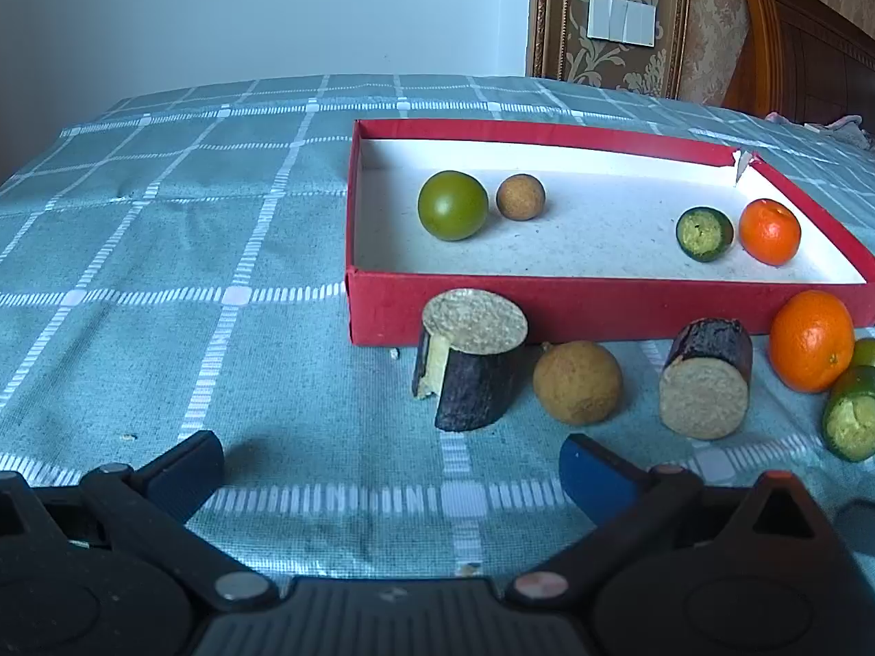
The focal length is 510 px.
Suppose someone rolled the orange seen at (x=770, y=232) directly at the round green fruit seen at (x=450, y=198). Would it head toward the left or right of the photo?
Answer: left
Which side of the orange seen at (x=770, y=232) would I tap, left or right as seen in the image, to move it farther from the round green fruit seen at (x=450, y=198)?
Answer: left
